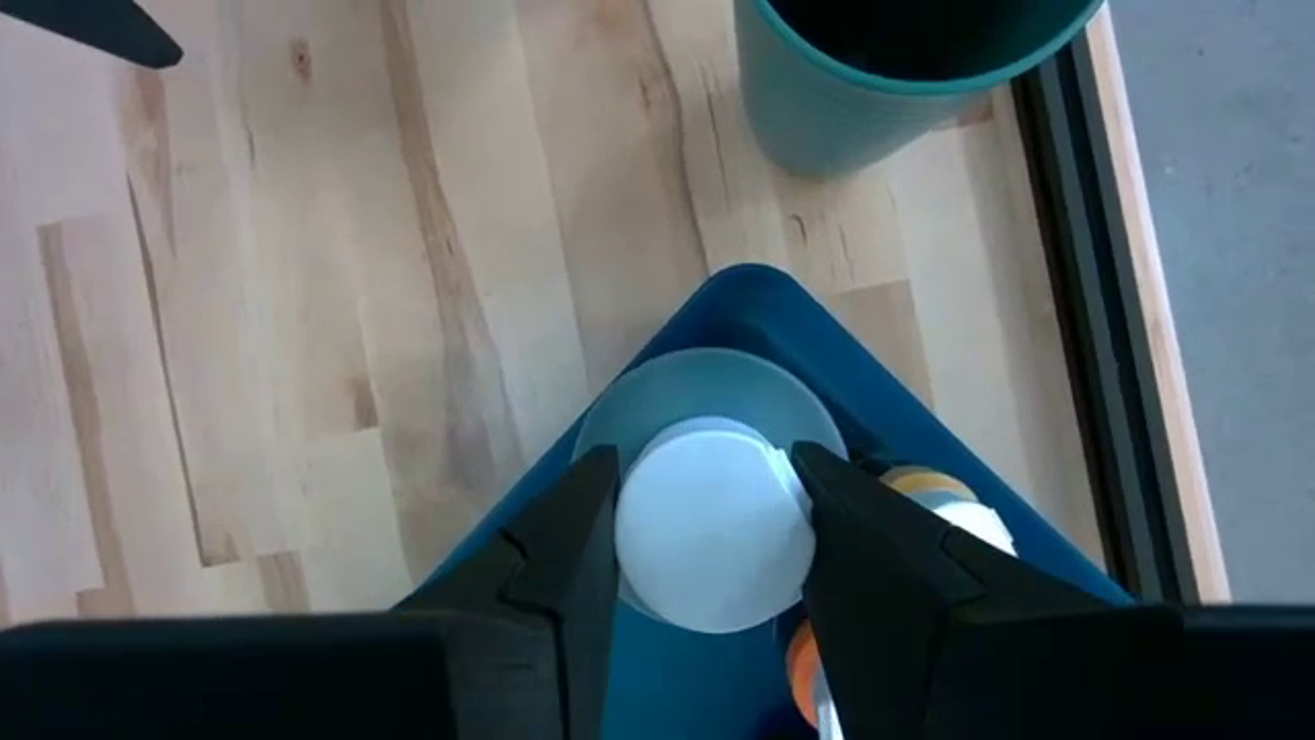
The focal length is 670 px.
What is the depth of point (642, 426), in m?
0.114
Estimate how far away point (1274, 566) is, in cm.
105.2
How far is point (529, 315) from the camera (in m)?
0.270
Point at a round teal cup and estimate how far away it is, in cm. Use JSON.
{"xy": [837, 112], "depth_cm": 16.8}
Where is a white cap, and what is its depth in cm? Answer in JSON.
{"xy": [714, 531], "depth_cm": 8.9}
